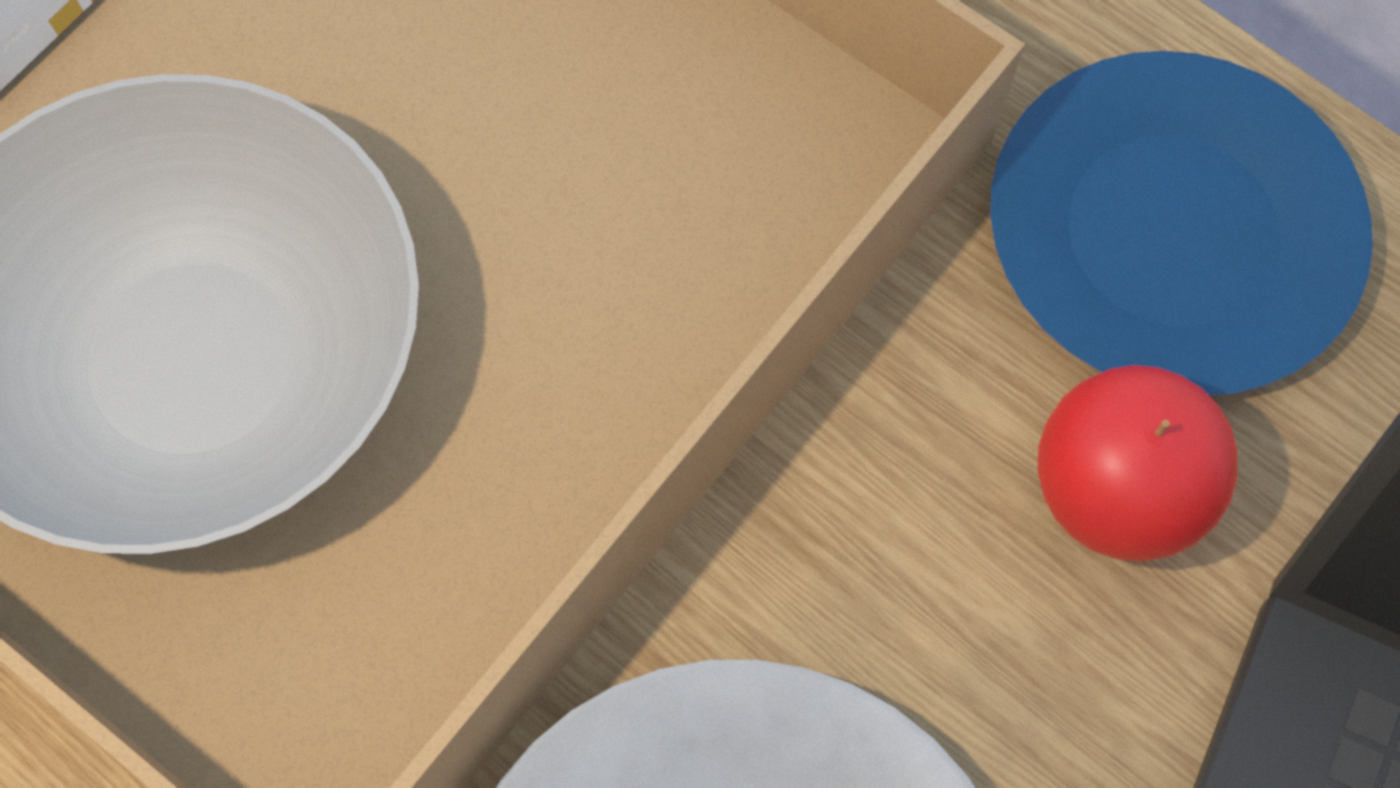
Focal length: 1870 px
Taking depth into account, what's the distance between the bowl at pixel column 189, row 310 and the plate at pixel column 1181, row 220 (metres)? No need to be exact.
About 0.40 m.
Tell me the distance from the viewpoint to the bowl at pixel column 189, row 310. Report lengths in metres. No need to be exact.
About 0.73 m.
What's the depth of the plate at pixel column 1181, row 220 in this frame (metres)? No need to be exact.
About 0.75 m.
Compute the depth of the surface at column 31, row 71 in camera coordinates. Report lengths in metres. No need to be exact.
About 0.77 m.
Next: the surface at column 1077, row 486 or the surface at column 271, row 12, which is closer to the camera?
The surface at column 1077, row 486.
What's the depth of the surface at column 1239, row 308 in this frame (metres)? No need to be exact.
About 0.74 m.
